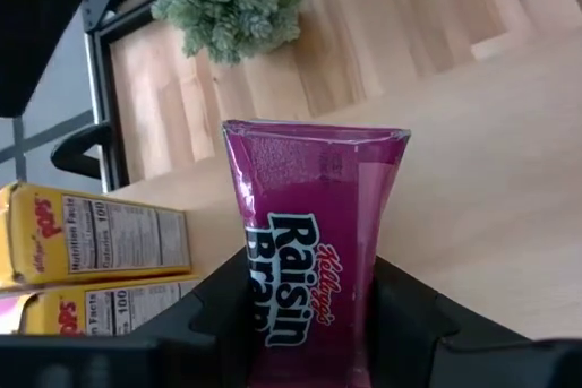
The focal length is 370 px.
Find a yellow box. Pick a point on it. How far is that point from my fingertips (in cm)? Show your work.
Where the fingertips would meet: at (308, 264), depth ≈ 11.0 cm
Yellow box: at (34, 235), depth ≈ 15.1 cm
Ahead = object depth - fingertip depth = 15.1 - 11.0 = 4.1 cm
Right of the fingertips ≈ -11.0 cm
Down from the fingertips ≈ -0.4 cm
Straight-line distance = √(ahead² + right² + down²) = √(4.1² + (-11.0)² + (-0.4)²) = 11.7 cm
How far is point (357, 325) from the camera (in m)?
0.078
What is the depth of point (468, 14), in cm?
34.8
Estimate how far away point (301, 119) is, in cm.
39.7
